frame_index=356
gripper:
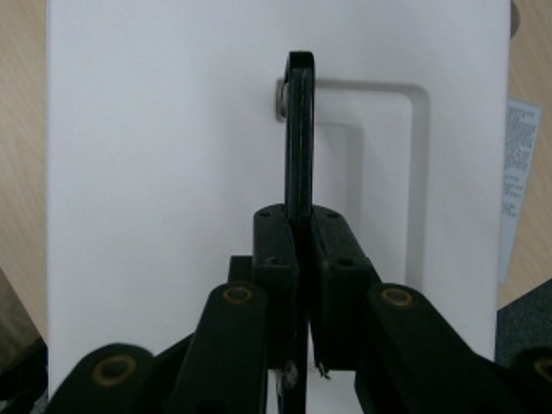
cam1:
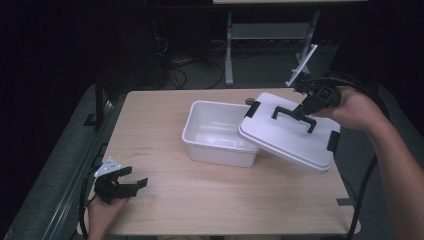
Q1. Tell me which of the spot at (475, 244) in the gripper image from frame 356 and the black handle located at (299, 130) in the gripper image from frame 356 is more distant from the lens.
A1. spot at (475, 244) in the gripper image from frame 356

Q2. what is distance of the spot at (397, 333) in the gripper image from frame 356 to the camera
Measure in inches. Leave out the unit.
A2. 2.5

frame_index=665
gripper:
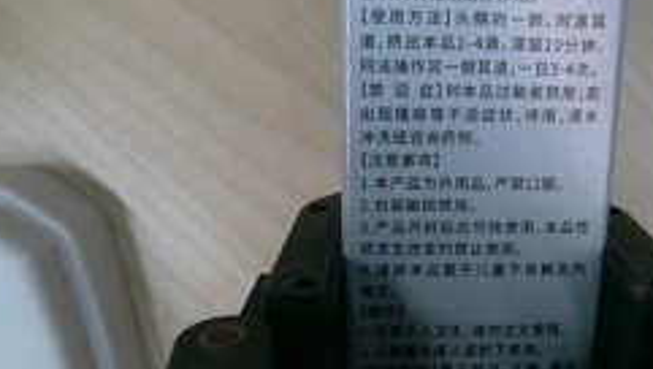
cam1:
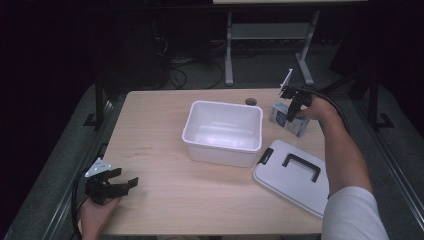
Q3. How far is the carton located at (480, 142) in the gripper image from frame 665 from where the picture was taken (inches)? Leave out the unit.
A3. 3.0

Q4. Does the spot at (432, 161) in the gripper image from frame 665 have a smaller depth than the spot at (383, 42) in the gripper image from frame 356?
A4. Yes

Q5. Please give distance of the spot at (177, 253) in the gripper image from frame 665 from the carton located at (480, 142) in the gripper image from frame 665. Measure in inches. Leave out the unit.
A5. 4.4

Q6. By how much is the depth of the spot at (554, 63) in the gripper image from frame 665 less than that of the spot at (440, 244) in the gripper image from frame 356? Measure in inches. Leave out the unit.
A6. 3.4

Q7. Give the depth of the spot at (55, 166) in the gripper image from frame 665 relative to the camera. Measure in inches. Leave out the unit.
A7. 6.4

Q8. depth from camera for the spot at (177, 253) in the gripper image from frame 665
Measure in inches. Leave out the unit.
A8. 6.6

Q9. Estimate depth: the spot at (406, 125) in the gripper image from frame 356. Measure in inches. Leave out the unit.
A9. 6.3

